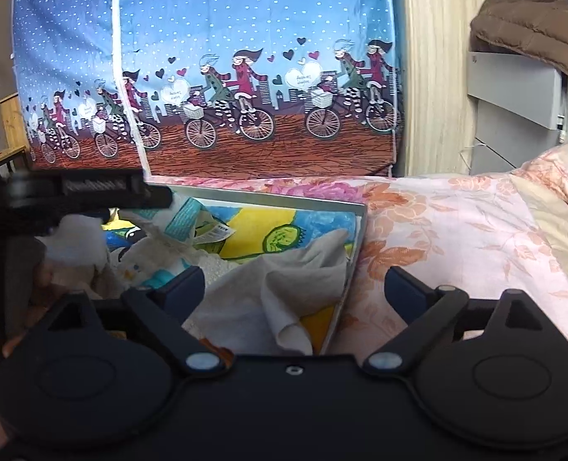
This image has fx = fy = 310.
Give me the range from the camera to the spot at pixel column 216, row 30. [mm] 788 millimeters
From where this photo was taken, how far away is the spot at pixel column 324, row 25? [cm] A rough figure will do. 76 centimeters
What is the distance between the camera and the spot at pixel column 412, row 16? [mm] 687 millimeters
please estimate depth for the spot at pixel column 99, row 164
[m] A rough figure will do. 1.07 meters
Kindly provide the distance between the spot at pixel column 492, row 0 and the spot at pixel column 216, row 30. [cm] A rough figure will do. 86 centimeters
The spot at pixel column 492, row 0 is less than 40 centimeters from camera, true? nope
